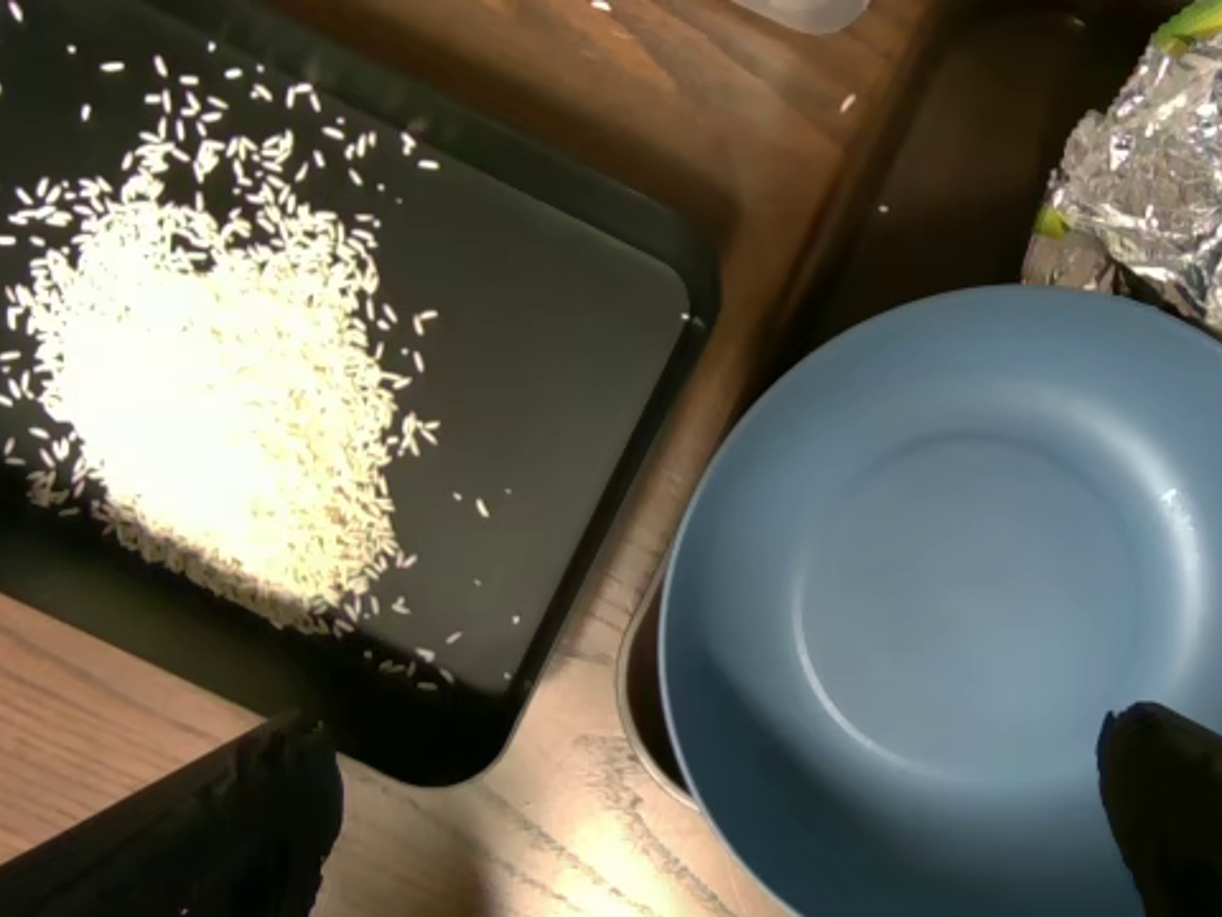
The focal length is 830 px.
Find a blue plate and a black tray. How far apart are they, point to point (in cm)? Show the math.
Blue plate: at (1022, 533), depth ~ 27.7 cm
Black tray: at (563, 271), depth ~ 27.3 cm
Offset across the image ~ 17.6 cm
Depth offset = 27.7 - 27.3 = 0.4 cm
Total distance = sqrt(offset across the image**2 + depth offset**2) = sqrt(17.6**2 + 0.4**2) = 17.6 cm
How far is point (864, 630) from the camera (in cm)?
27.9
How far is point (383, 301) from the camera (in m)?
0.273
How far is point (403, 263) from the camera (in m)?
0.272
